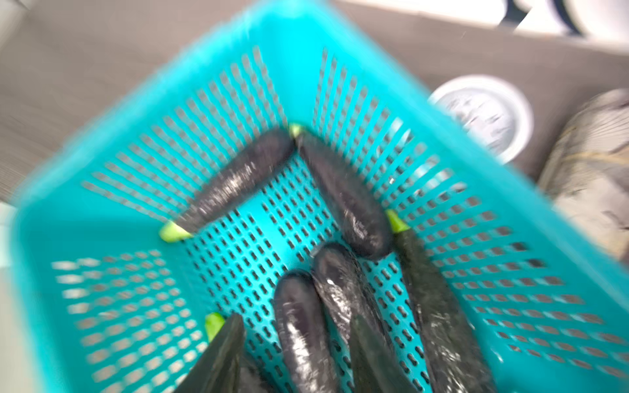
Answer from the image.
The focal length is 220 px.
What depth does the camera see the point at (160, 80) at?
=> 15.4 cm
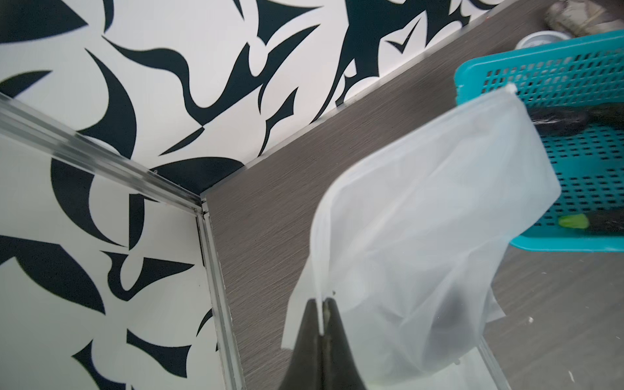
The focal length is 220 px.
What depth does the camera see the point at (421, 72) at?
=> 46.4 cm
